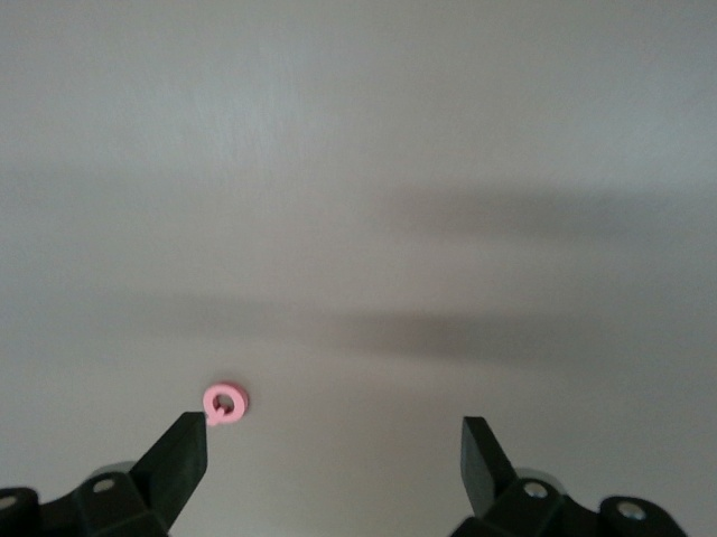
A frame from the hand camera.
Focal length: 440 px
Hey, how wide's the pink Q-shaped letter at (x=220, y=413)? Answer: About 3.4cm.
